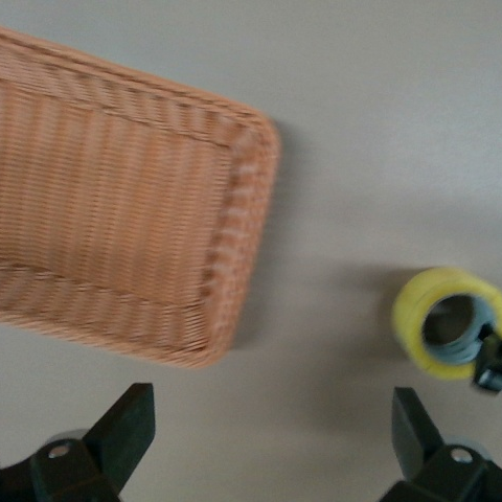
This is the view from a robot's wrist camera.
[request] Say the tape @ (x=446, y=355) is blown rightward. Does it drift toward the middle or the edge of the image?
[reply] the edge
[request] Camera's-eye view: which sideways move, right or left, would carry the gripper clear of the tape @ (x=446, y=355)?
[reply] left
